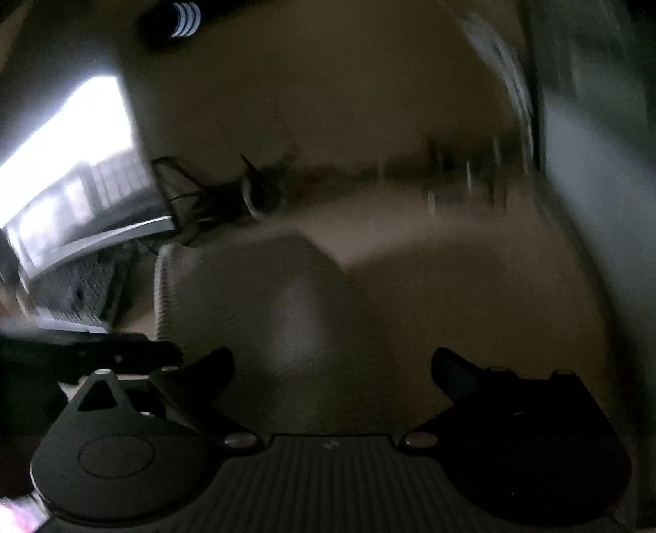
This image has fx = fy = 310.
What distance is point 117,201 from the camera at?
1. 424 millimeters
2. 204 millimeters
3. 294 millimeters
3
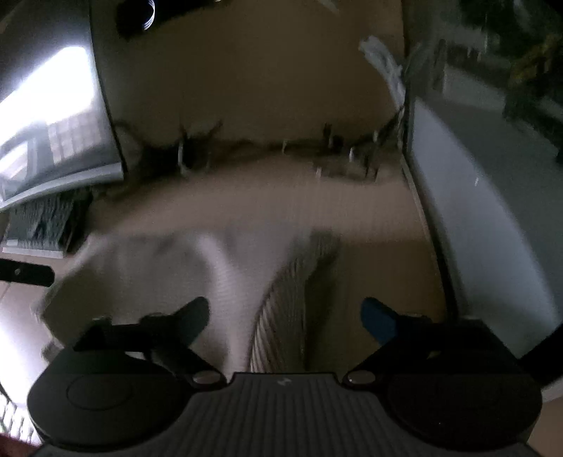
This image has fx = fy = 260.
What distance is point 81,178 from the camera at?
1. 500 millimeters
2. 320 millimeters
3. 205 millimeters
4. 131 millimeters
2
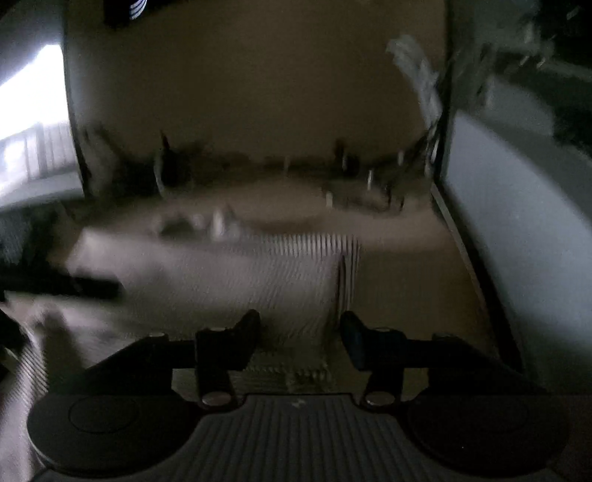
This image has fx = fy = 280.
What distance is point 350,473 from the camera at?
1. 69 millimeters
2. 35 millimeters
2
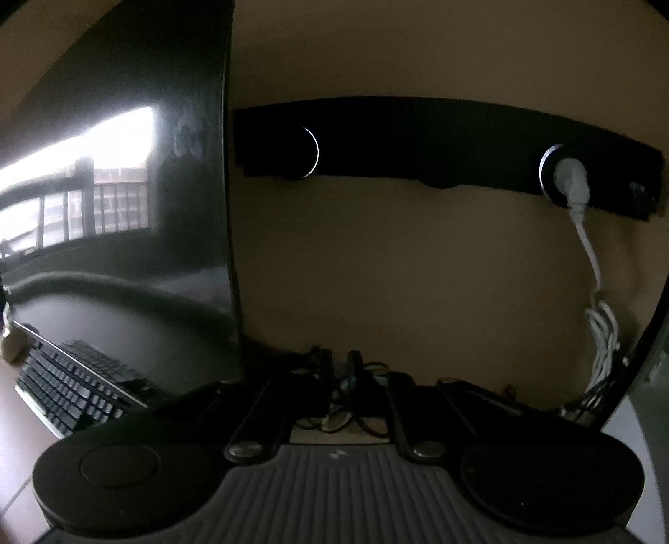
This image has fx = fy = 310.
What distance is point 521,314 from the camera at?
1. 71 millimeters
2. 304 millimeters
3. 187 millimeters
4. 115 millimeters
2
